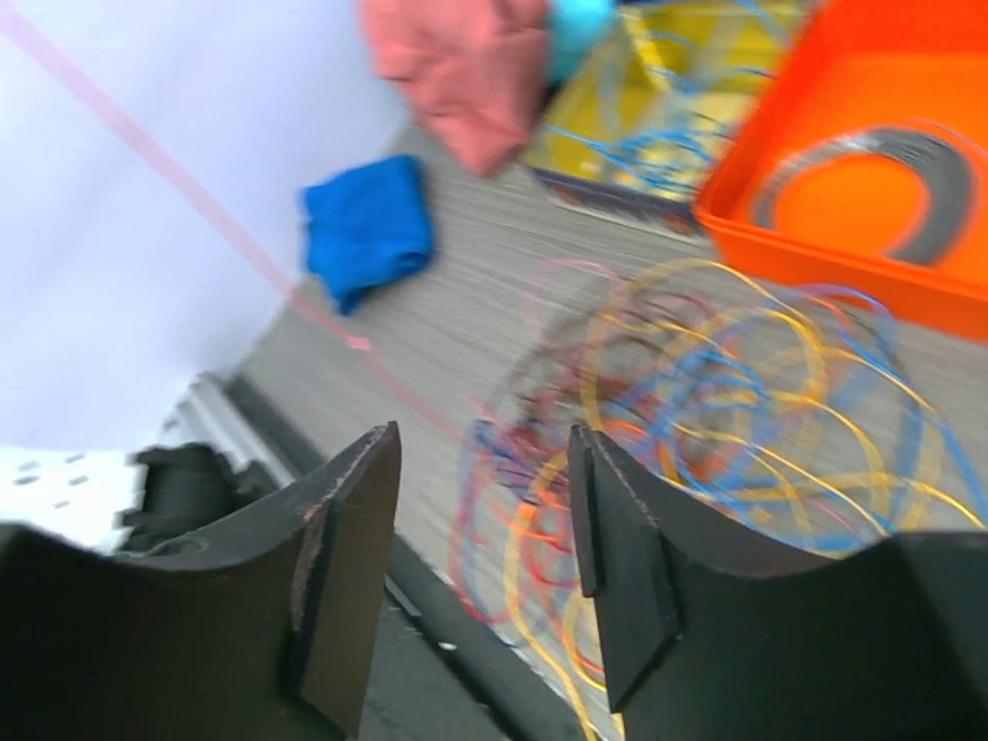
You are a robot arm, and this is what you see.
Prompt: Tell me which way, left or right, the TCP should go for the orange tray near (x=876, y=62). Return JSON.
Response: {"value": "right"}

